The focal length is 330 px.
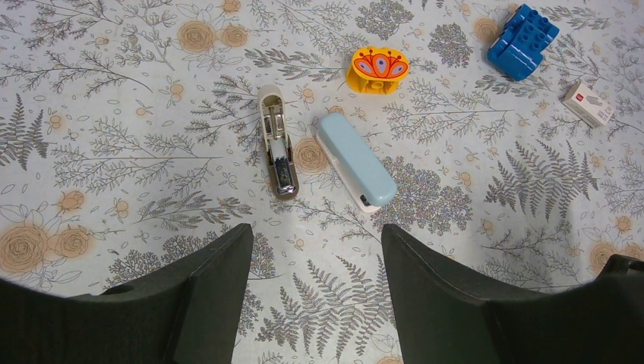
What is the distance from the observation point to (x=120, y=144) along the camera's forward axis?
0.322 m

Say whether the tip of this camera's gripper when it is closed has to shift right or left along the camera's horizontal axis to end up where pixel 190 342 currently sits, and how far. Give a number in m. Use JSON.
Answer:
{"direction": "left", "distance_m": 0.030}

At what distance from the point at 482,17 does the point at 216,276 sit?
0.473 metres

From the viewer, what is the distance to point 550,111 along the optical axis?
1.342 feet

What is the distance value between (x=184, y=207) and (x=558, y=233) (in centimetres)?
41.7

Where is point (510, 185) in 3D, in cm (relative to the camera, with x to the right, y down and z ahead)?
(22.0, 0.0, 38.1)

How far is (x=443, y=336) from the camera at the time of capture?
77mm

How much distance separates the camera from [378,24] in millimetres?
395

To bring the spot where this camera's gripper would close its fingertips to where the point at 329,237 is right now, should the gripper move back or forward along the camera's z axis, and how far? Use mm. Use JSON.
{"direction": "forward", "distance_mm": 187}

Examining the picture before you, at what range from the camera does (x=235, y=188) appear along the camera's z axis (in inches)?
13.05

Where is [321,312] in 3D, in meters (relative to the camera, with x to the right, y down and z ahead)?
(-0.002, 0.125, 0.321)

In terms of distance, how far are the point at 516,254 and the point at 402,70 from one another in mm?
242

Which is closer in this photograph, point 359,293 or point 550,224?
point 359,293

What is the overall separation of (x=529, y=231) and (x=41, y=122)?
1.734 feet

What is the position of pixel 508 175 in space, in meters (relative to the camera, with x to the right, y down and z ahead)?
(0.218, -0.012, 0.382)

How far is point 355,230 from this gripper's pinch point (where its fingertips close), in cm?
19.8

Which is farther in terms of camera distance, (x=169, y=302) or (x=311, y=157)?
(x=311, y=157)

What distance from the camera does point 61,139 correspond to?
12.40 inches

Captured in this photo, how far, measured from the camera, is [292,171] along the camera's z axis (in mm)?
335

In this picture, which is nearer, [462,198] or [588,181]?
[462,198]

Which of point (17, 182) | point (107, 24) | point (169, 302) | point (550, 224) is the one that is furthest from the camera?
point (550, 224)

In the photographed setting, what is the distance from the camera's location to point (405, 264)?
0.110 m

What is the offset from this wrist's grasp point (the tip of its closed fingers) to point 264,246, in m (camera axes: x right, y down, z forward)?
(-0.056, 0.042, 0.176)

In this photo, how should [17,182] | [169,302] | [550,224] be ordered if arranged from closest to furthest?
[169,302] < [17,182] < [550,224]

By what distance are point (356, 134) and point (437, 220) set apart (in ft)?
0.442

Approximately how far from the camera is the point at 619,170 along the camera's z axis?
0.408 metres

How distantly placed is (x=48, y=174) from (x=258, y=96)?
0.217m
